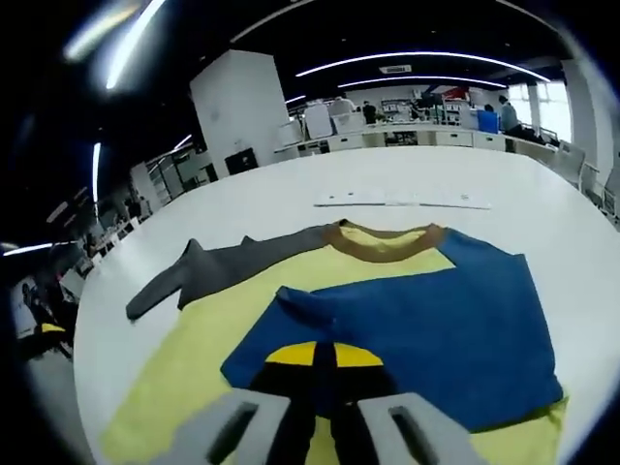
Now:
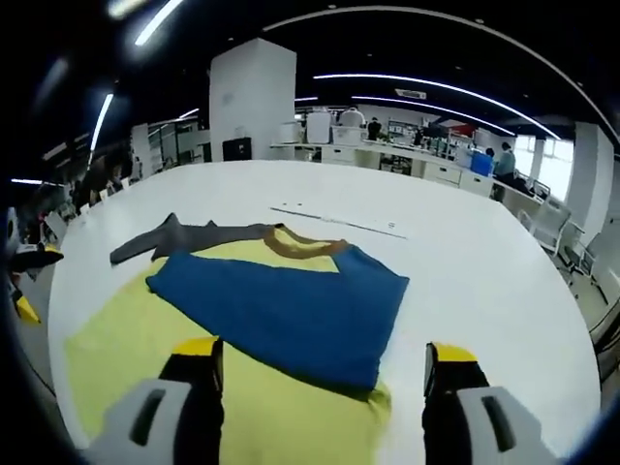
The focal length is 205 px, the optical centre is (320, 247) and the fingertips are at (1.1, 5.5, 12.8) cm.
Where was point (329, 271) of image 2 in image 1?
[444, 268]
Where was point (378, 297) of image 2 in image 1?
[512, 287]
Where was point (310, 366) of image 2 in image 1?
[491, 409]
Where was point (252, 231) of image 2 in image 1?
[309, 237]
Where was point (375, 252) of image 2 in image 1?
[470, 232]
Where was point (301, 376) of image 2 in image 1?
[484, 426]
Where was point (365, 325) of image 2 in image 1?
[518, 326]
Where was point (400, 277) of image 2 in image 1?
[515, 255]
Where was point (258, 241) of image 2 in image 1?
[325, 249]
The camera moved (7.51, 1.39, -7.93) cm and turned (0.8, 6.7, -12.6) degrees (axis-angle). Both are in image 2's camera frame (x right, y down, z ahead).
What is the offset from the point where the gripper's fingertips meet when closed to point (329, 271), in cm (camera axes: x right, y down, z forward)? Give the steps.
In image 1: (444, 268)
Lens distortion: too large to triangulate
Depth by eye ≈ 24.8 cm
Right of the camera = (x − centre x) × depth ÷ focal length = (329 − 320) × 24.8 ÷ 205 = 1.1 cm
Down from the camera = (y − centre y) × depth ÷ focal length = (271 − 247) × 24.8 ÷ 205 = 2.9 cm
Offset = (right, down, depth) − fingertips = (1.1, 2.9, 24.8) − (1.1, 5.5, 12.8) = (0.0, -2.6, 12.0) cm
Between the fingers? no
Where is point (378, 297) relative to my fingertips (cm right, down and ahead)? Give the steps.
In image 1: (512, 287)
Lens distortion: too large to triangulate
Depth by eye ≈ 20.9 cm
Right of the camera ≈ 6.2 cm
Down from the camera ≈ 5.4 cm
Offset = (right, down, depth) − fingertips = (6.2, 5.4, 20.9) − (1.1, 5.5, 12.8) = (5.1, -0.1, 8.1) cm
Between the fingers? no
